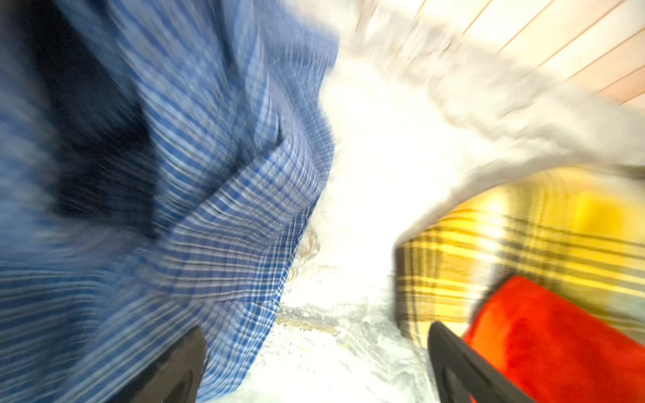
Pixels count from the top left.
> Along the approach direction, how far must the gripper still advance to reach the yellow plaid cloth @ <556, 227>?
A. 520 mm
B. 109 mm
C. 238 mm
B
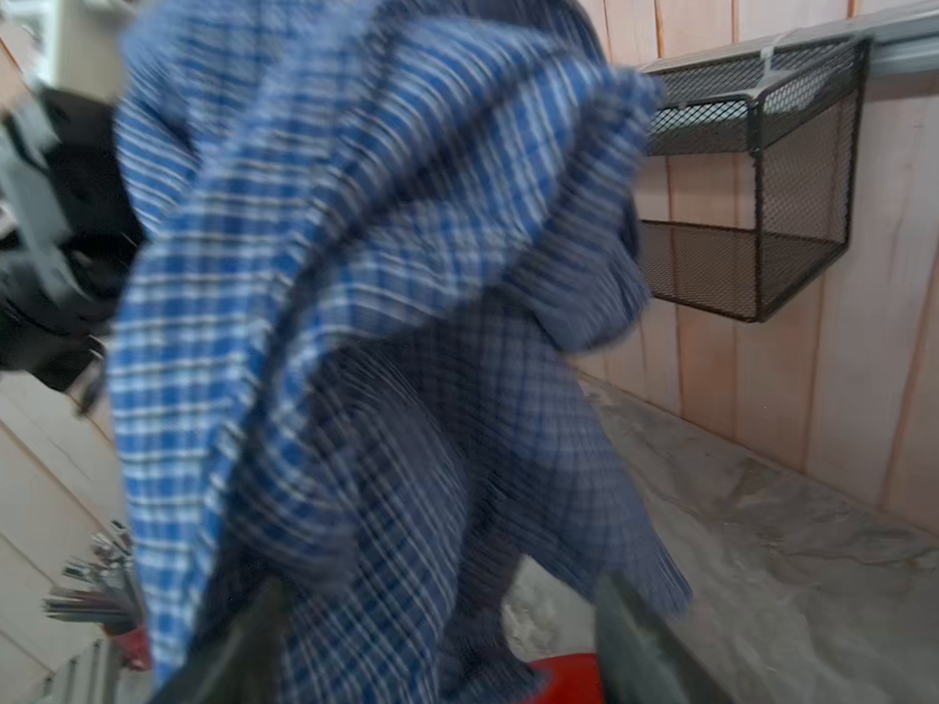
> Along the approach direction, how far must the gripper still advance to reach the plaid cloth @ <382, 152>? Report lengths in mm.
23 mm
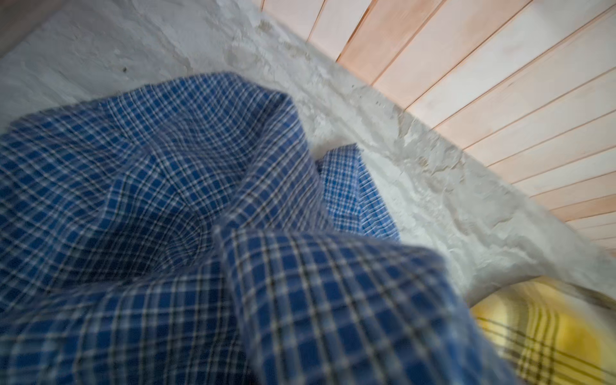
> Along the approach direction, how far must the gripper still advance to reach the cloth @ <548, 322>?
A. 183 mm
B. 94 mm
B
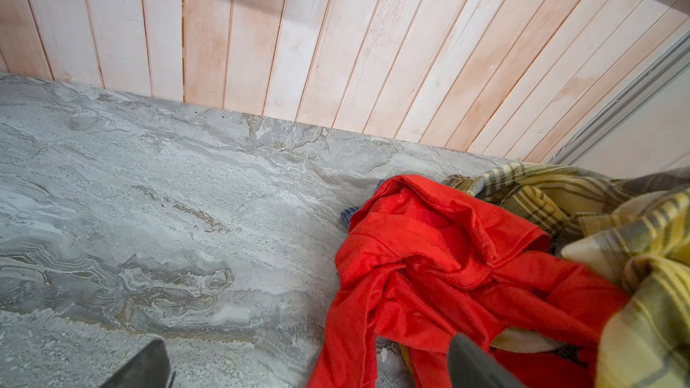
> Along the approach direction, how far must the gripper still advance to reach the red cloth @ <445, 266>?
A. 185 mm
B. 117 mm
B
